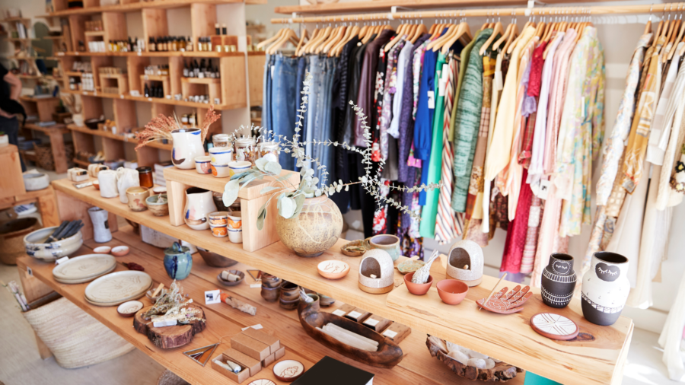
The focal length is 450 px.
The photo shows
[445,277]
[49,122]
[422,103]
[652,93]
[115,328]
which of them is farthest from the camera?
[49,122]

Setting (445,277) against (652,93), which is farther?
(652,93)

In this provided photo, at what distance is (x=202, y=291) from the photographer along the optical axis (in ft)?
6.59

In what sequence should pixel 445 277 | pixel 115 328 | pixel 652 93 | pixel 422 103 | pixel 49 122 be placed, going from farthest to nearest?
pixel 49 122 → pixel 422 103 → pixel 652 93 → pixel 115 328 → pixel 445 277

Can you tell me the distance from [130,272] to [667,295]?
10.00 ft

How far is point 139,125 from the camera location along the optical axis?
5.52 m

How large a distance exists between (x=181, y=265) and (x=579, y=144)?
2.11 metres

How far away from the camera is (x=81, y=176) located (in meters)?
2.25

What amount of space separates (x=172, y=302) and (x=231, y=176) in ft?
2.25

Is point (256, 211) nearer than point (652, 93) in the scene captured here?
Yes

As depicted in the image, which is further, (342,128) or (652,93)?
(342,128)

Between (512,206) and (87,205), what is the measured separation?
2.43 metres

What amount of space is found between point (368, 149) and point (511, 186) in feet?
5.03

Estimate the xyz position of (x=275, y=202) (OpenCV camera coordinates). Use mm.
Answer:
(-231, 35, 1528)

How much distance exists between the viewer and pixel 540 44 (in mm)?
2365

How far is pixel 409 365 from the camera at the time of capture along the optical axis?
1498 millimetres

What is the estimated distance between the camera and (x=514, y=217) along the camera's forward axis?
2633 millimetres

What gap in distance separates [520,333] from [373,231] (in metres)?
2.14

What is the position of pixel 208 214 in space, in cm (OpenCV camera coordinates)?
(-49, 8, 162)

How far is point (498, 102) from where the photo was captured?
2.52 m

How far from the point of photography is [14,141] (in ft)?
17.4

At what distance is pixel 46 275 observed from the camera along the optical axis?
2162mm

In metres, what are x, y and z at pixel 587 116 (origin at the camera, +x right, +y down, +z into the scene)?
(1.31, -0.41, 2.38)
